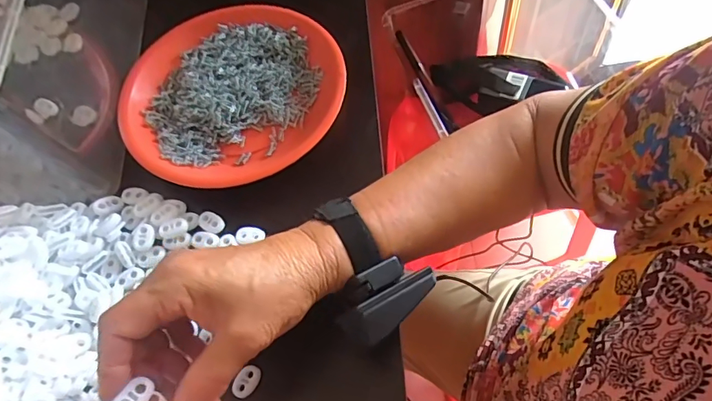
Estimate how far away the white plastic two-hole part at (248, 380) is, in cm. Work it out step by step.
Edges: (256, 366), (236, 397)
Actual span ~ 2.6 cm
Apparent span = sqrt((256 - 236)**2 + (397 - 366)**2) = 37 px
Focal length ~ 460 px
Depth = focal length * actual span / apparent span = 460 * 2.6 / 37 = 32.3 cm
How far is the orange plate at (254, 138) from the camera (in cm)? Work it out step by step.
Edges: (118, 98), (344, 98)
Actual span ~ 20.3 cm
Apparent span = 344 - 118 = 226 px
Depth = focal length * actual span / apparent span = 460 * 20.3 / 226 = 41.3 cm
